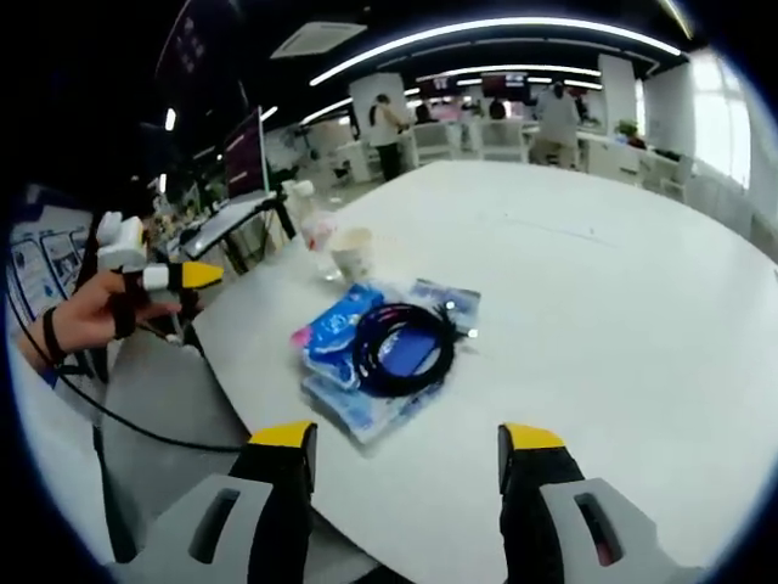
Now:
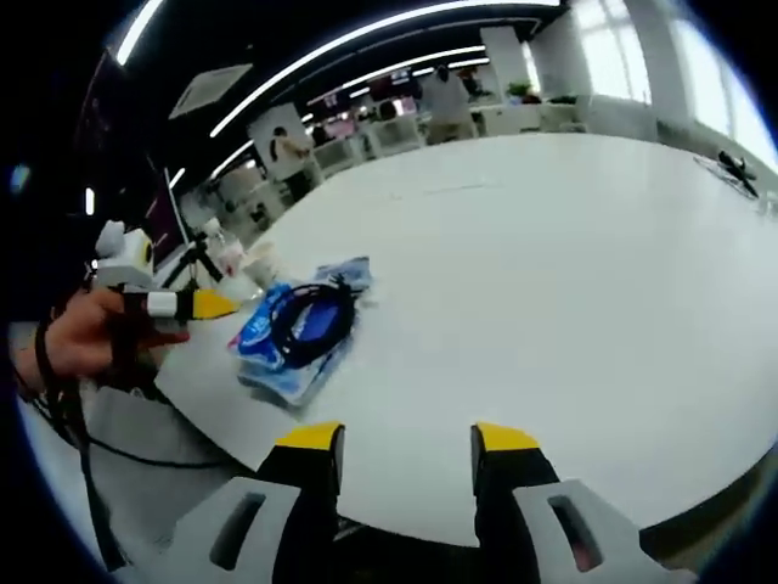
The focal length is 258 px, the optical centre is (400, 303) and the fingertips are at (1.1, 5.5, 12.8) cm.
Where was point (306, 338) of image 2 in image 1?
[393, 369]
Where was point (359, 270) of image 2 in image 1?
[466, 306]
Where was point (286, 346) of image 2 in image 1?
[365, 367]
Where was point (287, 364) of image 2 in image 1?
[362, 388]
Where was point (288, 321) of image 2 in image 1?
[374, 338]
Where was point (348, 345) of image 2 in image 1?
[438, 391]
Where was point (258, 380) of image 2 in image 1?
[321, 393]
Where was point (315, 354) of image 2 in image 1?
[399, 391]
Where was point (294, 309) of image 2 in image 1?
[384, 326]
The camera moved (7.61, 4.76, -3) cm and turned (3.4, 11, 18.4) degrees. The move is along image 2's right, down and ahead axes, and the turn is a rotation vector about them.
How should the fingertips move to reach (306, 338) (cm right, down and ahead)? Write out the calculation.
Match in image 1: (393, 369)
Lens distortion: too large to triangulate
Depth ≈ 29.0 cm
Right of the camera ≈ -11.2 cm
Down from the camera ≈ 4.2 cm
From the fingertips = (right, down, depth) - fingertips = (-11.2, 4.2, 29.0) - (1.1, 5.5, 12.8) = (-12.3, -1.3, 16.2) cm
If I closed now, would that point be between the fingertips? no
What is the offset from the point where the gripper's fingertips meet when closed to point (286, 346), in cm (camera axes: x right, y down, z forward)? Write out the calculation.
Match in image 1: (365, 367)
Lens distortion: small
Corrected for the turn = (365, 367) rotated by (-3.4, -11, -18.4) degrees = (339, 403)
Disparity in y = 403 - 346 = 57 px
Pixels from centre = 403 - 303 = 100 px
Depth = (focal length · move down - pixels from centre · move ahead) / disparity = (258 · 4.76 - 100 · (-3)) / 57 = (1228.08 - (-300)) / 57 = 1528.08 / 57 = 26.8 cm
Right of the camera ≈ -13.0 cm
Down from the camera ≈ 4.8 cm
From the fingertips = (right, down, depth) - fingertips = (-13.0, 4.8, 26.8) - (1.1, 5.5, 12.8) = (-14.1, -0.7, 14.0) cm
If I closed now, would that point be between the fingertips? no
